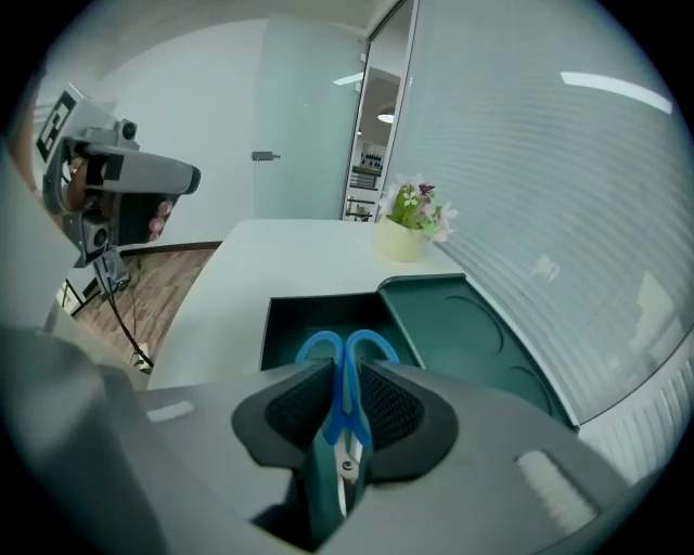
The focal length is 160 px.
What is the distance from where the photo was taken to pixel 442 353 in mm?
129

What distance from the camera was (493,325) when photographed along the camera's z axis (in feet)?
0.509

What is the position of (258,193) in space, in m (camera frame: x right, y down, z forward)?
(-0.789, -0.743, 1.265)

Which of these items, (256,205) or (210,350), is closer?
(210,350)

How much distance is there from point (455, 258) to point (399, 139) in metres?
0.641

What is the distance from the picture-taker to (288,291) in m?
0.256

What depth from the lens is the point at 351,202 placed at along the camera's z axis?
6.894 feet

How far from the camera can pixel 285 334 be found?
189 mm

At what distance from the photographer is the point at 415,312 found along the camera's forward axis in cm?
16.5

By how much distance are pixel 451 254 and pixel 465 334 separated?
39.8 cm

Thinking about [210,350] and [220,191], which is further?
[220,191]

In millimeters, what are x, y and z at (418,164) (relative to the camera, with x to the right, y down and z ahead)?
(285, -456, 556)

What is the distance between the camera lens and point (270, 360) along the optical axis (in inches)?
5.27

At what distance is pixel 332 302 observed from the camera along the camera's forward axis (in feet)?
0.592

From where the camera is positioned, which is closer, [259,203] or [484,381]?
[484,381]

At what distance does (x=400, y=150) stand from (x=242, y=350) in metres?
0.918

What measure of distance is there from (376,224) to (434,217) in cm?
27.6
